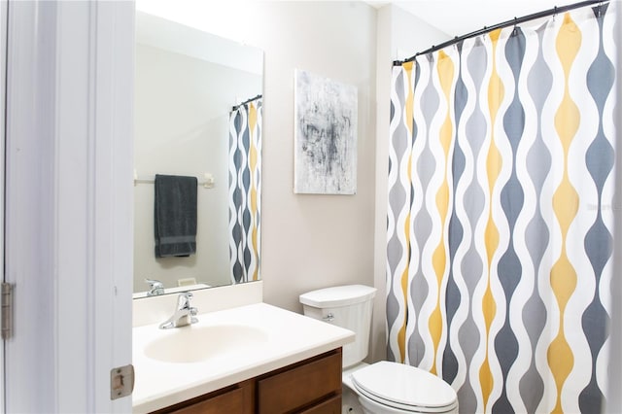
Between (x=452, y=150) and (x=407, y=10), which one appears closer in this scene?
(x=452, y=150)

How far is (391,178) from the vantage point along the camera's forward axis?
219cm

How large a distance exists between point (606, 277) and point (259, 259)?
140cm

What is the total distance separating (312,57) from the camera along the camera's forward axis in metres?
1.97

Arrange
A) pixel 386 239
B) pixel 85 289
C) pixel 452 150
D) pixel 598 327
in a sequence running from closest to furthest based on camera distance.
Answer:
pixel 85 289
pixel 598 327
pixel 452 150
pixel 386 239

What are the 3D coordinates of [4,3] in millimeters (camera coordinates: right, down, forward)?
(-474, -315, 587)

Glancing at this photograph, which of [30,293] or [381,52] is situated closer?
[30,293]

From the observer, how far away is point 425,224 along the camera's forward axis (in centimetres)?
200

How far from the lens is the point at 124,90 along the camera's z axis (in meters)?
0.62

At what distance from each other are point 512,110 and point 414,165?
537 mm

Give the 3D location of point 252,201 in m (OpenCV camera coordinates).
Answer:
(-0.27, -0.02, 1.74)

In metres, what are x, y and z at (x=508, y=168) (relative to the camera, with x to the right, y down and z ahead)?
(0.89, -0.17, 1.70)

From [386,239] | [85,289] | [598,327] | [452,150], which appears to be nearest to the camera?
[85,289]

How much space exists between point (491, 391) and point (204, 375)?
1392mm

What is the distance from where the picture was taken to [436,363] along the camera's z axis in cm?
193

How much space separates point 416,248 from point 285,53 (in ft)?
3.95

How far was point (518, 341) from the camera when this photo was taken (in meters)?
1.66

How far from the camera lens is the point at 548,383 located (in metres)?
1.59

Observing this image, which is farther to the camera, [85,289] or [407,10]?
[407,10]

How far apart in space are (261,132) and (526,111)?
1171mm

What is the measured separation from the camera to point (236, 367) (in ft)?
3.52

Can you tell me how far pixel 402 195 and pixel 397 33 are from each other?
0.99m

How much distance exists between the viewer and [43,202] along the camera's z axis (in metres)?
0.57
